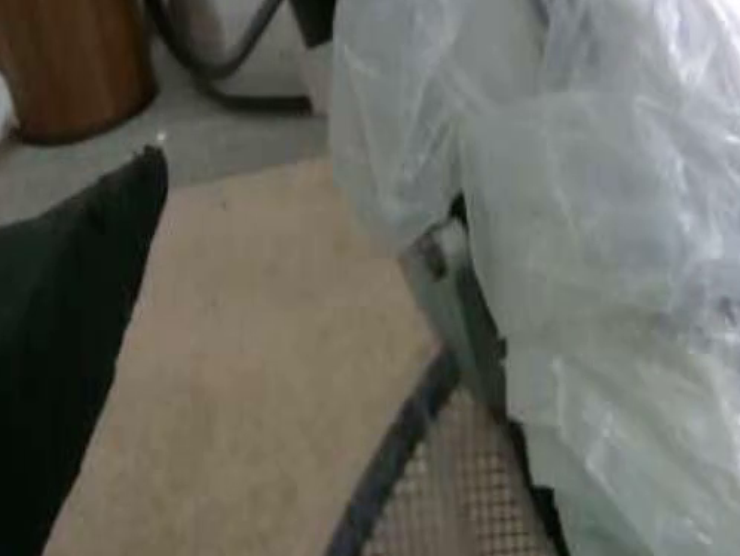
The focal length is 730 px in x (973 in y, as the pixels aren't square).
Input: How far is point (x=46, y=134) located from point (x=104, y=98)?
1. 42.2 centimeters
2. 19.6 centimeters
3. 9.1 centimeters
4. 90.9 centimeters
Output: 3.
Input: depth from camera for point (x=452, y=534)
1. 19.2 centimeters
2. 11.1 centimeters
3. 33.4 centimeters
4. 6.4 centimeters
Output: 1.
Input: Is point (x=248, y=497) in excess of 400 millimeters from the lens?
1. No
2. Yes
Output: 2.
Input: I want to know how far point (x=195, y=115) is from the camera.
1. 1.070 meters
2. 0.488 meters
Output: 1.
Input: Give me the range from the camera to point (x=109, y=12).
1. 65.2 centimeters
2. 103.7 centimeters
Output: 2.
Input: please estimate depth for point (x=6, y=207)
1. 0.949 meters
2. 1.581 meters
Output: 1.
